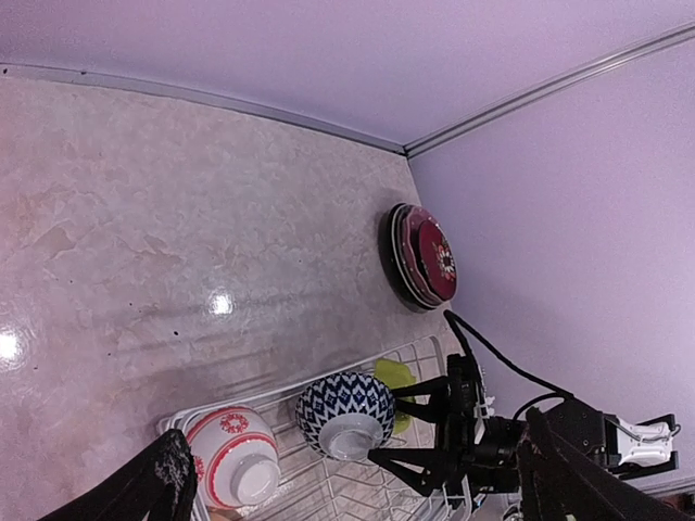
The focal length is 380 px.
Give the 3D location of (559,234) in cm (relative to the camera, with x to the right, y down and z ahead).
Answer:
(47.8, -6.0, 78.0)

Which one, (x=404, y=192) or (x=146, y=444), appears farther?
(x=404, y=192)

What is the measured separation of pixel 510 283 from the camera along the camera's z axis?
861mm

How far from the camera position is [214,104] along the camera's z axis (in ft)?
1.647

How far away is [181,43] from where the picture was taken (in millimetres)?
392

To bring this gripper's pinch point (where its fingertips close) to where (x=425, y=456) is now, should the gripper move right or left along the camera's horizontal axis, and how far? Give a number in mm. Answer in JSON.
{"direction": "right", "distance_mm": 73}

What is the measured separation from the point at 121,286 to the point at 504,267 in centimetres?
80.2

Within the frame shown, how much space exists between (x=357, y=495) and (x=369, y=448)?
17.7 centimetres

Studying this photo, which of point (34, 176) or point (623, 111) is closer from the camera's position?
point (34, 176)

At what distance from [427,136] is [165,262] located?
2.450 ft

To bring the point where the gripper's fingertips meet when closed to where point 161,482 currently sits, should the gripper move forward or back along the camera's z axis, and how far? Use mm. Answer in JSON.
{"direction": "back", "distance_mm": 19}

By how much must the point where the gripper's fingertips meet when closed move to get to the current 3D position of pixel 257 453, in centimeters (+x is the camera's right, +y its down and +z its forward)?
(-8.1, 11.8, 20.8)

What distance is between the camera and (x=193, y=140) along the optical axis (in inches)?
17.76

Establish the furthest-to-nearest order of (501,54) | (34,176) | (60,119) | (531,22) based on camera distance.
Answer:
(501,54) > (531,22) > (60,119) > (34,176)

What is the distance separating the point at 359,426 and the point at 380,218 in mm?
447

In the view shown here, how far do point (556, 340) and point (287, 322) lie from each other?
653mm

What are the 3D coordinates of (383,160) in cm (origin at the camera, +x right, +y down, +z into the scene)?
(7.8, -22.4, 82.7)

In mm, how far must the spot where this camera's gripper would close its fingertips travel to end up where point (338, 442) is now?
315

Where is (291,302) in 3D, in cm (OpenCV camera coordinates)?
(-7.6, 5.4, 50.6)

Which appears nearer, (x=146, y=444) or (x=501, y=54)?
(x=146, y=444)

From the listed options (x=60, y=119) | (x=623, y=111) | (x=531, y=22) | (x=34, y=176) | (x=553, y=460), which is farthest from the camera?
(x=623, y=111)

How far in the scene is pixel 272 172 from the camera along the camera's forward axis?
0.546m

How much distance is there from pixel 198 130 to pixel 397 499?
0.634m

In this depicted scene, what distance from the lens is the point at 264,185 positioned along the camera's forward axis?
0.527 meters

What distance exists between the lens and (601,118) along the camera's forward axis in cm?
69.0

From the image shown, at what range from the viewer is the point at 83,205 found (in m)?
0.320

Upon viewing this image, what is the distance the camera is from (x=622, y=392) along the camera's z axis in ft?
2.286
